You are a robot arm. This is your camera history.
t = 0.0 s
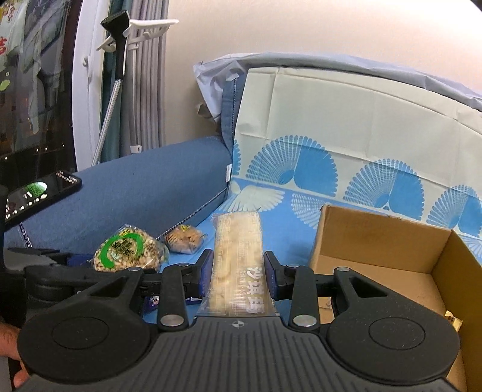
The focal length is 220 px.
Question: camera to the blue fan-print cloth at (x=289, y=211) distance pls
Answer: Roughly 614 millimeters.

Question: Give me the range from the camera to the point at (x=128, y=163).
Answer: Somewhere near 406 millimeters.

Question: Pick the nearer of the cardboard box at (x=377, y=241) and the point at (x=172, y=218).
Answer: The cardboard box at (x=377, y=241) is the nearer one.

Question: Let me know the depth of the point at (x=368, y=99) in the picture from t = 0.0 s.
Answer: Close to 530 millimeters.

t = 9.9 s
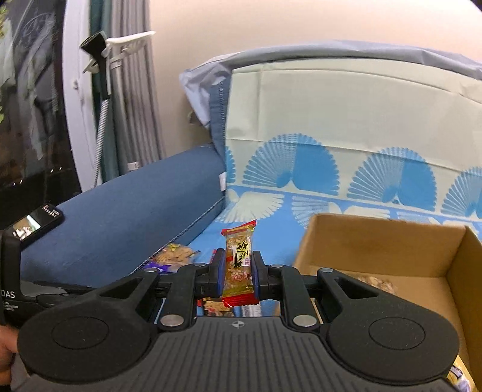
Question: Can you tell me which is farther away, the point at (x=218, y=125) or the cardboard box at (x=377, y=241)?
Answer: The point at (x=218, y=125), by depth.

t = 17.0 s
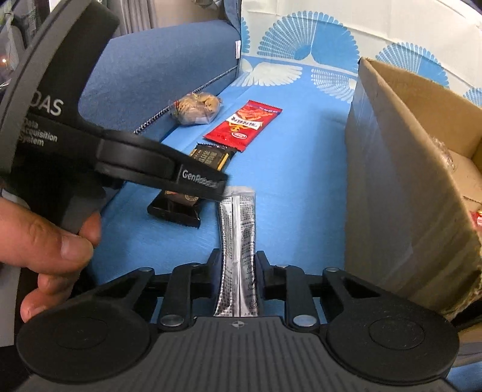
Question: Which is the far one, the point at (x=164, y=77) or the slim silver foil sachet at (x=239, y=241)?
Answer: The point at (x=164, y=77) is the more distant one.

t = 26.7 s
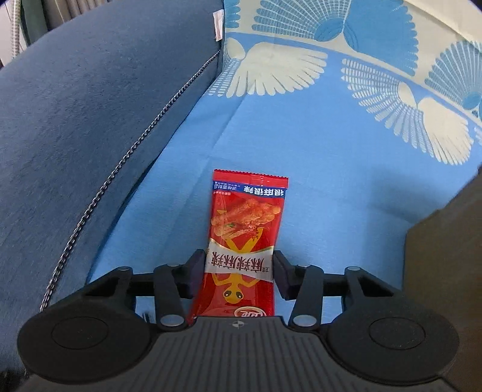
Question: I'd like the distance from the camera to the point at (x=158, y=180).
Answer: 217 millimeters, roughly.

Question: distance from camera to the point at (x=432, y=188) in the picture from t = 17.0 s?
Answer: Maybe 64 millimeters.

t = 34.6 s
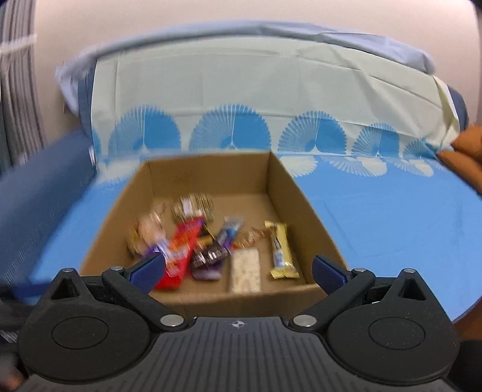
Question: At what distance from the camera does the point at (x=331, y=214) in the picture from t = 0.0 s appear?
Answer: It's roughly 358 millimeters from the lens.

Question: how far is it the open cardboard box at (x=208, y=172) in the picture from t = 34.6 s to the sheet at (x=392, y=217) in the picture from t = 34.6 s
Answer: 450 millimeters or so.

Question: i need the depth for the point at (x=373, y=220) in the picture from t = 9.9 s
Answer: It's roughly 283 millimeters from the lens.

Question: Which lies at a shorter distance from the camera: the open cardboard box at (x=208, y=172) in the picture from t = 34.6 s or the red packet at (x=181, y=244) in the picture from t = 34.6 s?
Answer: The red packet is closest.

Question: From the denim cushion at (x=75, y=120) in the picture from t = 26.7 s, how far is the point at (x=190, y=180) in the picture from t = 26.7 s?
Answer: Approximately 120 millimeters.

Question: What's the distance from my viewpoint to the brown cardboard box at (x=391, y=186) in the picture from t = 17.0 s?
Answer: The camera is 108 millimeters from the brown cardboard box at (x=391, y=186) in the picture from t = 17.0 s.

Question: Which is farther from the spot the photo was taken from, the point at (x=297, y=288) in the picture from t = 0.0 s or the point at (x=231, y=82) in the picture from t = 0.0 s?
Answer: The point at (x=231, y=82) in the picture from t = 0.0 s is the farther one.

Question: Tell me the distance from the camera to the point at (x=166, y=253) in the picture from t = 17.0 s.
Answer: Approximately 184 millimeters.

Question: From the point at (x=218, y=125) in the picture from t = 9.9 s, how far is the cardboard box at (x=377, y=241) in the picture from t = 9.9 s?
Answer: Just about 537 millimeters.

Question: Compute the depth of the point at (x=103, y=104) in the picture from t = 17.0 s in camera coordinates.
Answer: It's roughly 204 millimeters from the lens.

